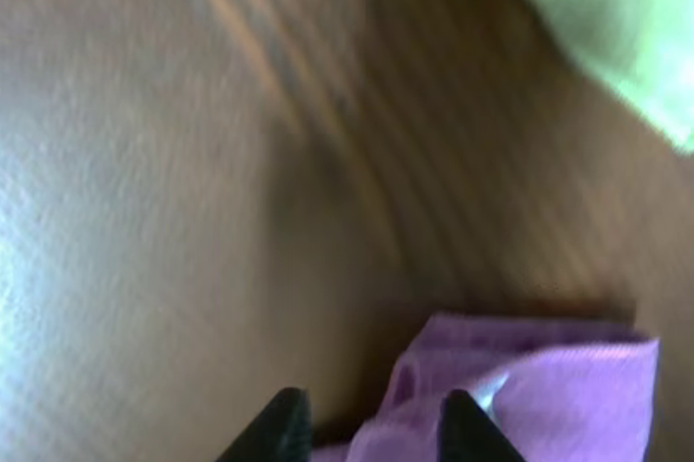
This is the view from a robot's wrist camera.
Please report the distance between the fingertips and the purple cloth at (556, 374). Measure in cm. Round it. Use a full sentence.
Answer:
The distance separating the purple cloth from the fingertips is 14cm.
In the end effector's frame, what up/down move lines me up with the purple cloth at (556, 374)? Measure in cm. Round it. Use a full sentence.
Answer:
In the tool frame, the vertical correction needed to align with the purple cloth at (556, 374) is 7cm down.
